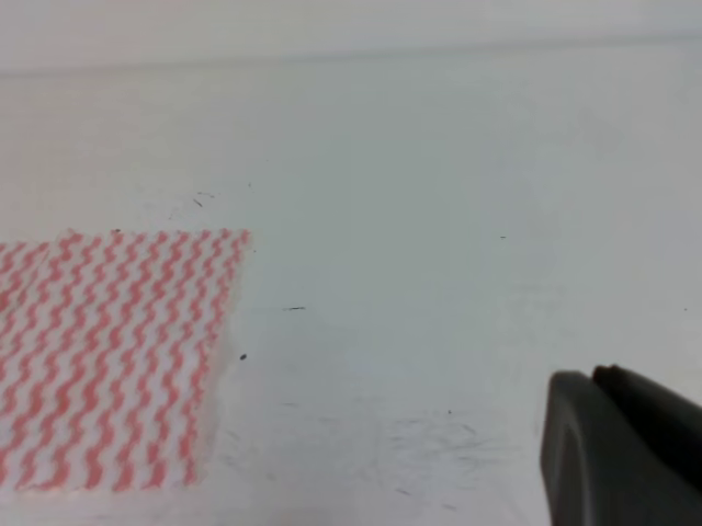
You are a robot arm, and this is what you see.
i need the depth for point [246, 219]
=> 45.5cm.
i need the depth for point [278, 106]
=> 62.5cm.
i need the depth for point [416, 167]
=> 50.2cm.
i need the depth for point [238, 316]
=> 36.8cm.
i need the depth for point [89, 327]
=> 36.9cm.
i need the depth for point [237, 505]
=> 26.6cm.
